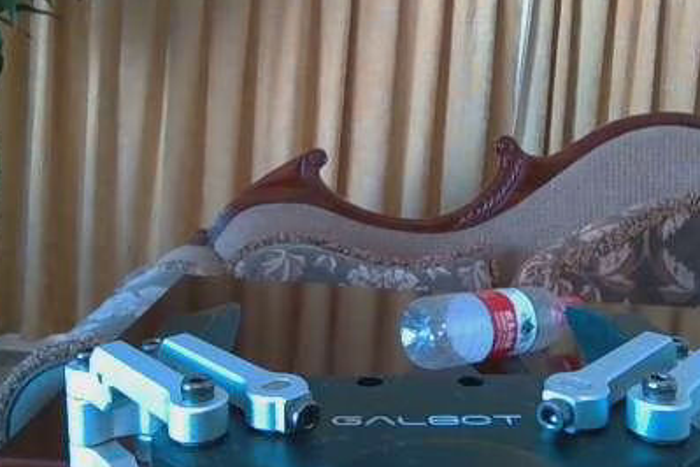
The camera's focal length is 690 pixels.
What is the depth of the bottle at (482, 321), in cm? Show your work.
Physical size ≈ 6.4 cm
Edges: (479, 291), (487, 363)
Apparent size = sqrt((487 - 479)^2 + (363 - 291)^2) = 72 px
Depth = focal length * physical size / apparent size = 690 * 6.4 / 72 = 61.3 cm
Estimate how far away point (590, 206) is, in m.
1.965
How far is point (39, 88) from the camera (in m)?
2.475
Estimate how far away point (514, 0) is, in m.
2.516
